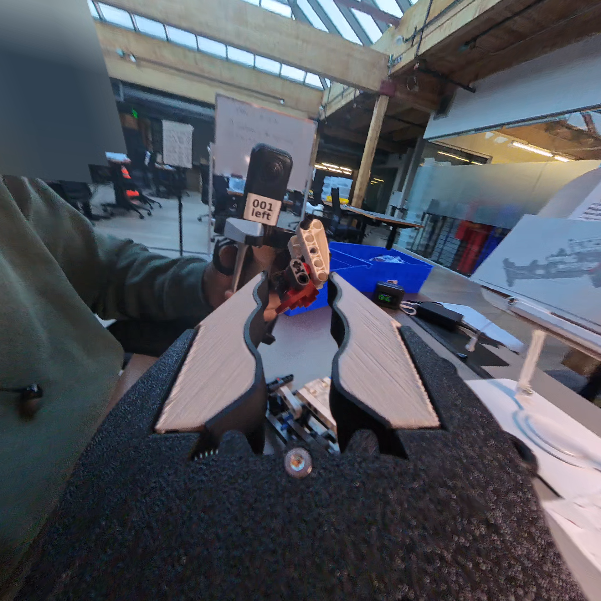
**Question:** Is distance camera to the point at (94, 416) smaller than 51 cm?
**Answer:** Yes

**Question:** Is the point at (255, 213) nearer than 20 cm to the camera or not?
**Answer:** No

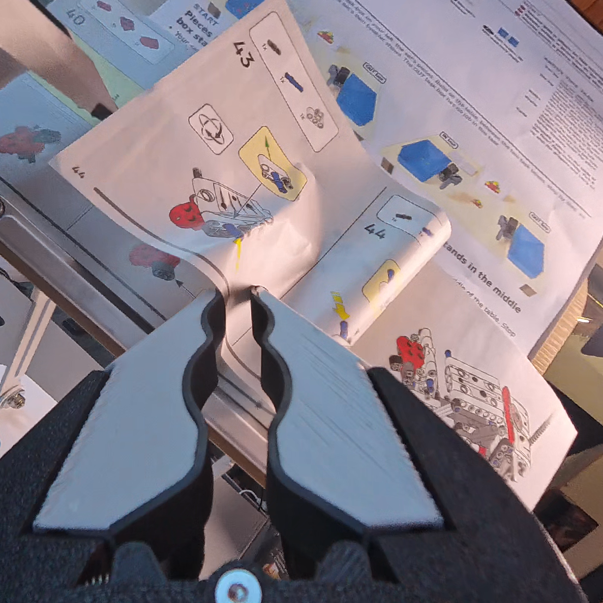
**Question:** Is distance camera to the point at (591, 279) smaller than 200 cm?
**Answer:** No

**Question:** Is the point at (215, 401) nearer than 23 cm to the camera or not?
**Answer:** Yes

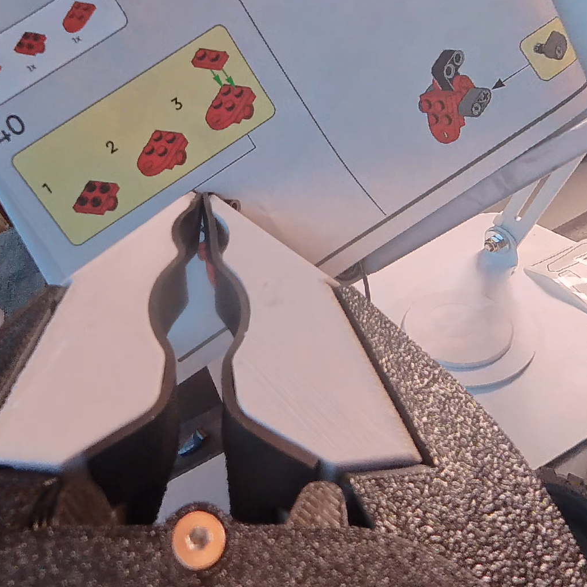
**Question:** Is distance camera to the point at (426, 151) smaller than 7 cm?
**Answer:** No

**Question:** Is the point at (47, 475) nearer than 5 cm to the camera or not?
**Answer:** No

